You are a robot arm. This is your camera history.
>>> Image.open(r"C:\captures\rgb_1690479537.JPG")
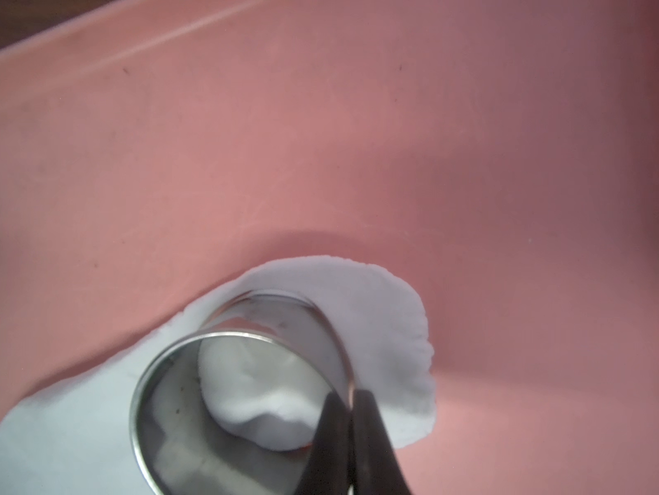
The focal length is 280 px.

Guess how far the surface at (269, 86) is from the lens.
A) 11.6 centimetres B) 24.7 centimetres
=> A) 11.6 centimetres
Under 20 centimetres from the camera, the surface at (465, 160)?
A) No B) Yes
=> B) Yes
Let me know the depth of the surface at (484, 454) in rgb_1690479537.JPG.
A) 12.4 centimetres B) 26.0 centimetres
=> A) 12.4 centimetres
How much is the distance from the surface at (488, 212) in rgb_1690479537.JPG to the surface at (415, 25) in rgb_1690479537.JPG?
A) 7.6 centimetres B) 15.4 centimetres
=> A) 7.6 centimetres
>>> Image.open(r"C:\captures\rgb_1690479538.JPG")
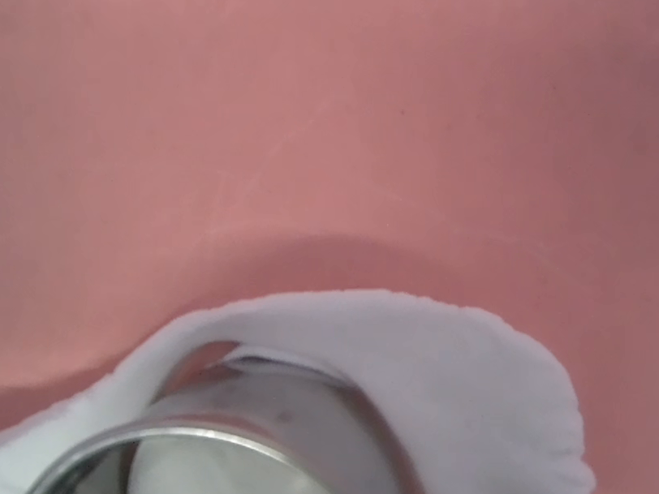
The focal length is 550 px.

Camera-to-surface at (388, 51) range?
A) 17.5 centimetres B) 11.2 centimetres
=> B) 11.2 centimetres
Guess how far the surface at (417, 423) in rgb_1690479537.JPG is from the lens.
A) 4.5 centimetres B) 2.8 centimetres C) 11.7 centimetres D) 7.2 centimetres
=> C) 11.7 centimetres
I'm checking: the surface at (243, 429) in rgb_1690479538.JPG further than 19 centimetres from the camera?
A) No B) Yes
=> A) No
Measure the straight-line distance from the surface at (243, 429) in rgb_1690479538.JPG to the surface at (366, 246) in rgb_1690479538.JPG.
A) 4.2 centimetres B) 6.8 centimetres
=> A) 4.2 centimetres
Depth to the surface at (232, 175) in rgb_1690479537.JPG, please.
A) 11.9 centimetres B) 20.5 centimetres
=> A) 11.9 centimetres
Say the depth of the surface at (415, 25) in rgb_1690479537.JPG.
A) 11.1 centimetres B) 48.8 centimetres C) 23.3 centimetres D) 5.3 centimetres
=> A) 11.1 centimetres
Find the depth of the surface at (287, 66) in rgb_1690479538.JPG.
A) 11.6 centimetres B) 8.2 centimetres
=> A) 11.6 centimetres
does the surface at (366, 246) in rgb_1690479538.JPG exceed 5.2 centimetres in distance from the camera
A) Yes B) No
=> A) Yes
